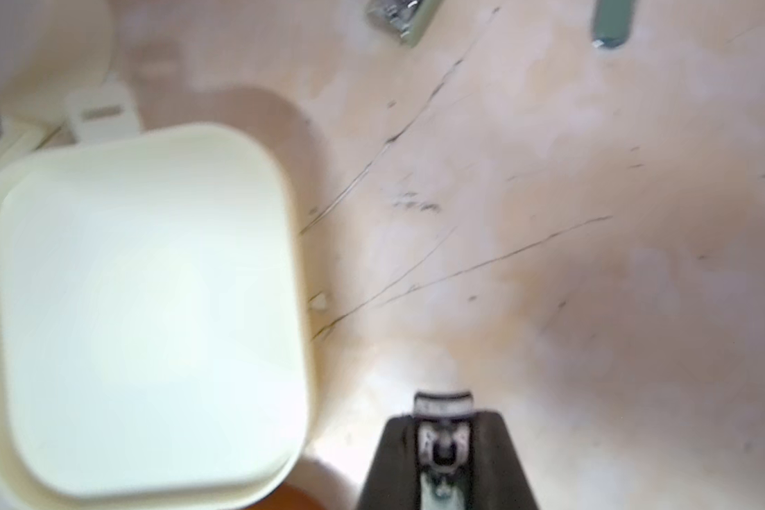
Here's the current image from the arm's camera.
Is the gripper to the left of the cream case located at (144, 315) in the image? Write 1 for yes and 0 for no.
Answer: 0
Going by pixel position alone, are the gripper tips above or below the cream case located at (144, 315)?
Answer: below
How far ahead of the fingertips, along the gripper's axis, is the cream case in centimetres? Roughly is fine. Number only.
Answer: 6
